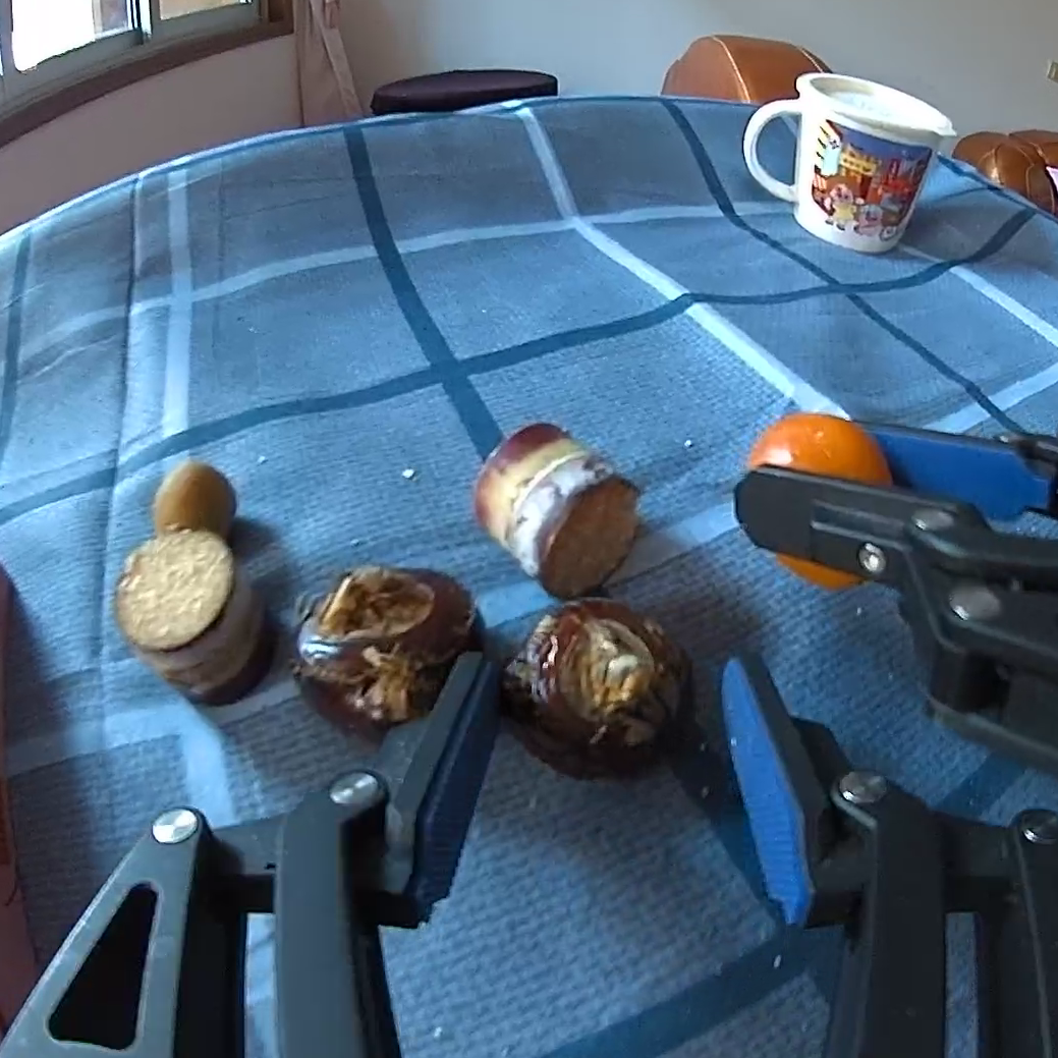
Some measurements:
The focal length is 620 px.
In reality, the dark brown shredded-topped pastry is 3.4 centimetres wide.
Straight-line distance, the dark brown shredded-topped pastry near x=597, y=699 to the round orange fruit near x=819, y=447: 7.1 centimetres.
Relative to the camera, the dark brown shredded-topped pastry sits at a depth of 11.4 centimetres.
